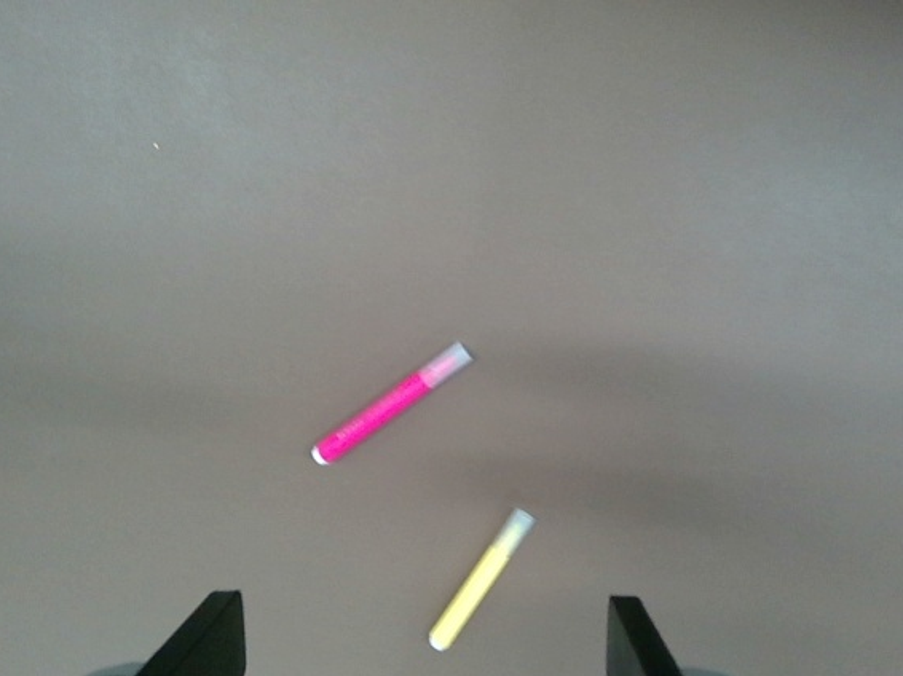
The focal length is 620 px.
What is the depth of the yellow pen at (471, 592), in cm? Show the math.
True span ≈ 13.4 cm
Edge pixels: (433, 648), (527, 513)
Span in pixels = sqrt((527 - 433)^2 + (648 - 513)^2) = 165 px
Depth = focal length * true span / span in pixels = 620 * 13.4 / 165 = 50.4 cm
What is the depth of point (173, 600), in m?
0.475
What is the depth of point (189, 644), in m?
0.123
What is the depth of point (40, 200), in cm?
40.1
